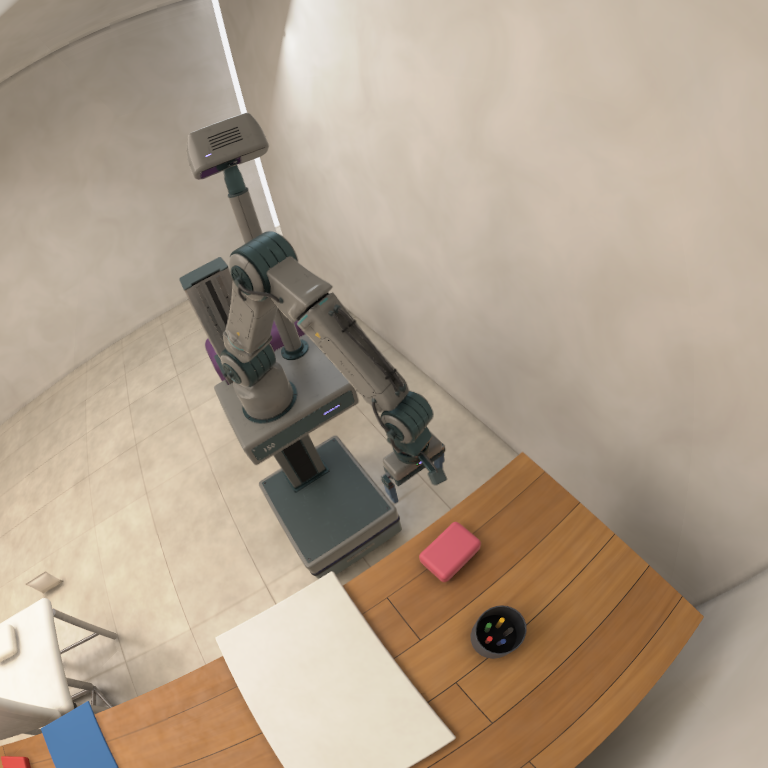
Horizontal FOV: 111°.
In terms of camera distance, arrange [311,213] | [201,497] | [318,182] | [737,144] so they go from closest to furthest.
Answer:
[737,144], [201,497], [318,182], [311,213]

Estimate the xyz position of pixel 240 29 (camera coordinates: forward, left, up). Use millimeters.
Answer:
(1780, 971, 2398)

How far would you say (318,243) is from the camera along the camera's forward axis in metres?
2.701

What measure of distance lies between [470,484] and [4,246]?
12.876 ft

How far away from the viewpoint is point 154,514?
74.45 inches

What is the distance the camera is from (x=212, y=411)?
2.378 metres

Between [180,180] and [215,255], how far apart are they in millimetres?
824

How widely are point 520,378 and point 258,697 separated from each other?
1434 mm

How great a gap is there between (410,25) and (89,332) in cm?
359.2

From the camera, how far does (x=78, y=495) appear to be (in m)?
2.027

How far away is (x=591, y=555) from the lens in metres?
0.814

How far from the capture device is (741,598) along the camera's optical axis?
0.781 metres

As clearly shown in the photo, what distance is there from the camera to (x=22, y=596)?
4.933ft

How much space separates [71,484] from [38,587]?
0.815 metres

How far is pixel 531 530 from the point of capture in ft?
2.928

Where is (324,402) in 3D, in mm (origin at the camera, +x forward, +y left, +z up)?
(1044, 159, -49)

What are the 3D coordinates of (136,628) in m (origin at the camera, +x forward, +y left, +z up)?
(1.430, 1.232, -1.217)

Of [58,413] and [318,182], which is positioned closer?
[318,182]

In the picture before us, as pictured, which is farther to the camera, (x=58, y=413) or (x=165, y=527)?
(x=58, y=413)

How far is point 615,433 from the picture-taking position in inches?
47.83

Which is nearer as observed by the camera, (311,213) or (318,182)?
(318,182)

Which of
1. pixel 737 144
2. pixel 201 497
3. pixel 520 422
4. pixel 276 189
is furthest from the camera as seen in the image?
pixel 276 189

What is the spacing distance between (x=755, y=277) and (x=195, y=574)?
2347 millimetres
